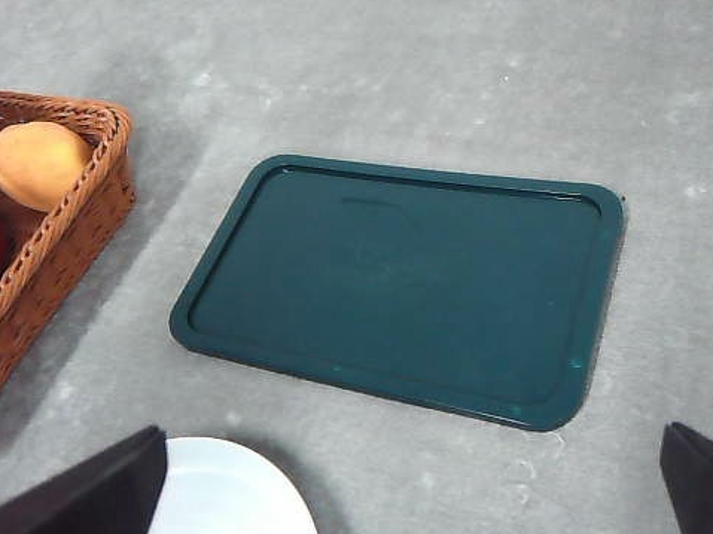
does the dark tray seen at <402, 289> sit closer to the lens than the spot at pixel <436, 473> does
No
Range to the spot at pixel <398, 15>?
The camera is 57.9 cm from the spot at pixel <398, 15>.
Checking: how far is the spot at pixel <212, 145> from my camera right now?
Approximately 55.2 cm.
How far does the spot at pixel <45, 411> lie from the point of view of this shot?
44.8 cm from the camera.
Between the spot at pixel <363, 79> and the spot at pixel <517, 429>, which is at greater depth?
It would be the spot at pixel <363, 79>.
